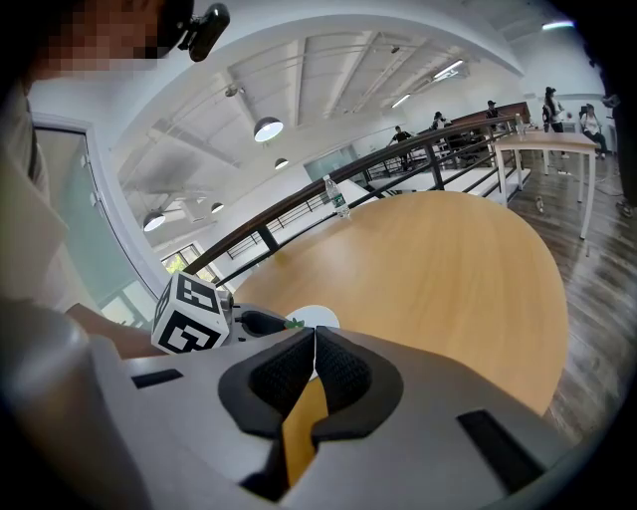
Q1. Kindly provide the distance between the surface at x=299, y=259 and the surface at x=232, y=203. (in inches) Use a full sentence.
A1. The direct distance between the surface at x=299, y=259 and the surface at x=232, y=203 works out to 237.4 inches.

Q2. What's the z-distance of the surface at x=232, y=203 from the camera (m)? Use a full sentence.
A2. From the lens, the surface at x=232, y=203 is about 5.280 meters away.

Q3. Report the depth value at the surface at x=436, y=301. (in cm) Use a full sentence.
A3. Relative to the camera, the surface at x=436, y=301 sits at a depth of 18.5 centimeters.

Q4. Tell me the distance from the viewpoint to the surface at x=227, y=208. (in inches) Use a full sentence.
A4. Looking through the camera, the surface at x=227, y=208 is about 208.1 inches away.

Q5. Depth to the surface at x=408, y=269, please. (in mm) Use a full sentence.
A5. The camera is separated from the surface at x=408, y=269 by 269 millimeters.

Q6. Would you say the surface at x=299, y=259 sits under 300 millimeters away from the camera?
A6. No.

